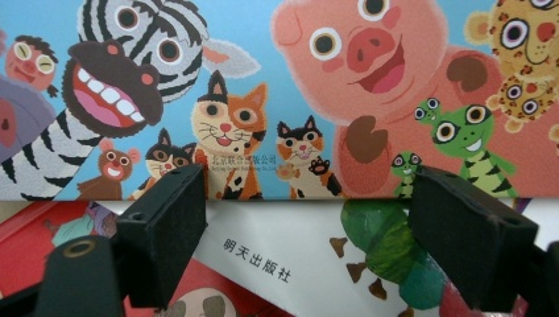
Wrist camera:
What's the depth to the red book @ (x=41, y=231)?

119mm

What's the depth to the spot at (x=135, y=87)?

84mm

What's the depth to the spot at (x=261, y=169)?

89mm

